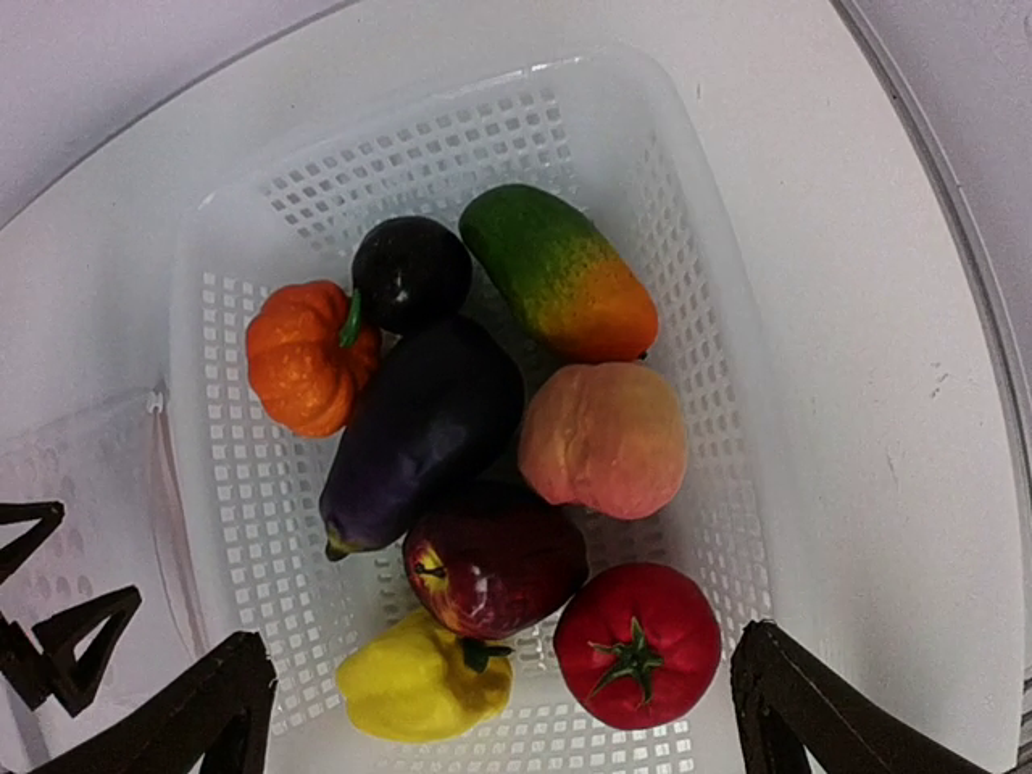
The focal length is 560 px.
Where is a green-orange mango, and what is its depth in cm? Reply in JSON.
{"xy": [561, 271], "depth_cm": 25.4}
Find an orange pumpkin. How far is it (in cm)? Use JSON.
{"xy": [308, 358], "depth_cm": 26.1}
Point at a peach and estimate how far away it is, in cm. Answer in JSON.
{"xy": [600, 439], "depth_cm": 21.9}
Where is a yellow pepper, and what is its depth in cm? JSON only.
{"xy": [423, 678], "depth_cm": 23.2}
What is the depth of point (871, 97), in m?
0.284
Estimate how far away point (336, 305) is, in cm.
27.9
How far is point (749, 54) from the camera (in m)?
0.305
